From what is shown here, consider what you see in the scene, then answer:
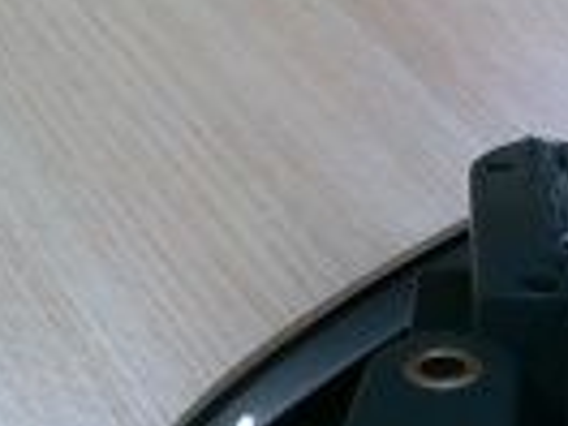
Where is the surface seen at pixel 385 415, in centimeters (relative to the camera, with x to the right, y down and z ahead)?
(0.7, 1.4, 6.7)

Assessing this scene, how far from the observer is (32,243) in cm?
14.1

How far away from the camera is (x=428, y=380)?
70mm

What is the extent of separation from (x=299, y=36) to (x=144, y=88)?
0.083ft

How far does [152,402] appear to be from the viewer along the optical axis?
0.408ft

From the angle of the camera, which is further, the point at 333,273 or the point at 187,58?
the point at 187,58

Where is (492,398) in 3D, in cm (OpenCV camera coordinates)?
(1.5, 1.4, 6.7)

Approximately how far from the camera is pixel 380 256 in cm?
12.8

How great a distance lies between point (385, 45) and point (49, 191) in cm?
5.4

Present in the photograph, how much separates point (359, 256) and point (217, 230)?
0.068 ft

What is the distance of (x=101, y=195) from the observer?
0.468 feet

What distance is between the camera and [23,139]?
0.151 meters

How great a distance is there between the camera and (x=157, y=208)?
140 mm

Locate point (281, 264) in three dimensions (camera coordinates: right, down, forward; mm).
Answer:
(0, 7, 131)

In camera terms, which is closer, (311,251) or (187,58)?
(311,251)

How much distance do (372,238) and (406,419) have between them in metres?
0.065

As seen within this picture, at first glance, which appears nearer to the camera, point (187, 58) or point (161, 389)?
point (161, 389)

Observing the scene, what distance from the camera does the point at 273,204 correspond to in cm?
13.6

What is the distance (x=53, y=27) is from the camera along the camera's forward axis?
0.533 feet
